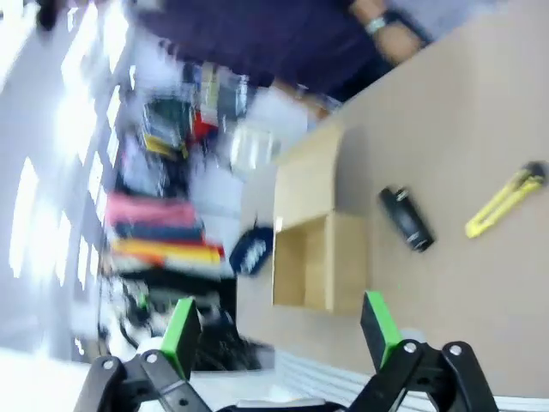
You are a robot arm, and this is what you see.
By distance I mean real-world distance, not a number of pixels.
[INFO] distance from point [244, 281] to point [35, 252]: 347.6 cm.
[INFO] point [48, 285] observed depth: 358.6 cm.
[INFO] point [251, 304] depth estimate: 104.3 cm.
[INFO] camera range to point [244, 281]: 112.2 cm.
